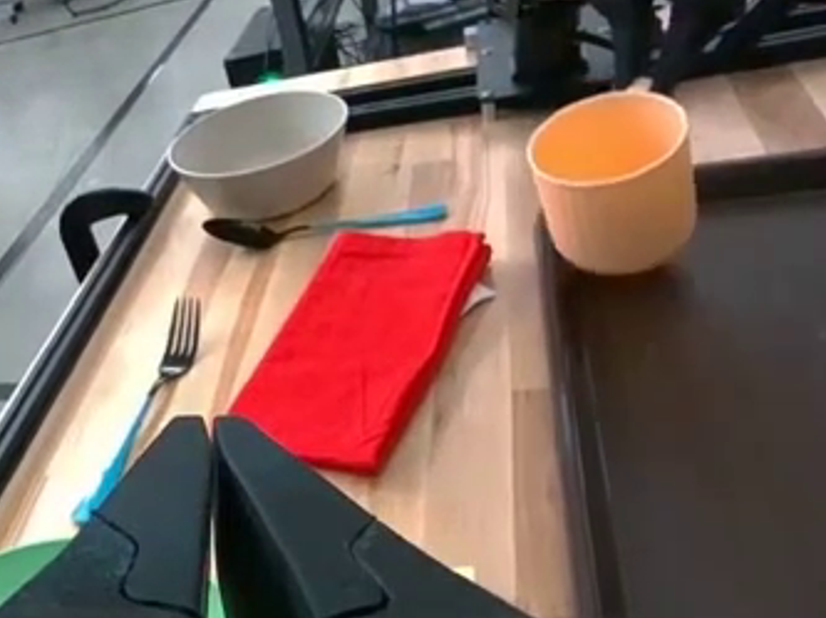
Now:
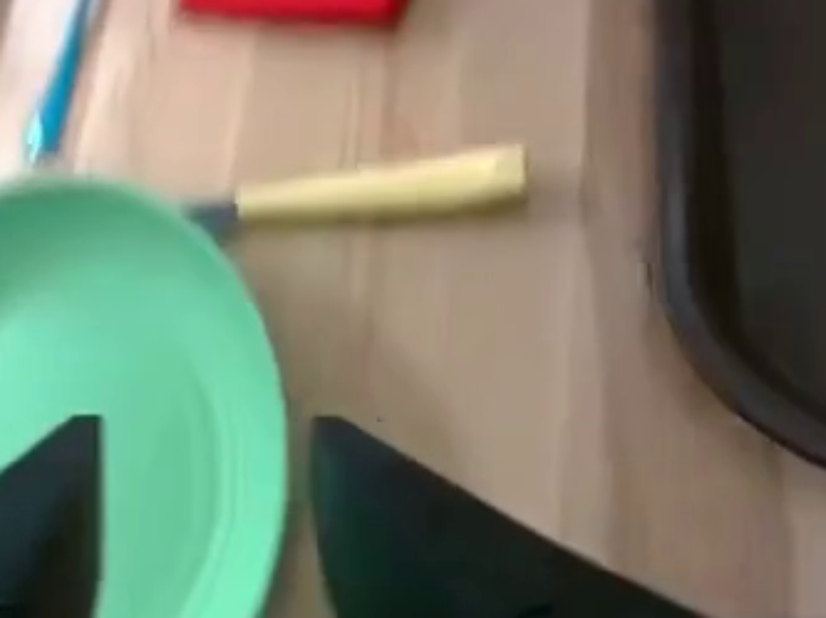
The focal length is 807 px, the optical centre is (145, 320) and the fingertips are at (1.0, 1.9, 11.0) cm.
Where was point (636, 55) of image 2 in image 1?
[549, 521]
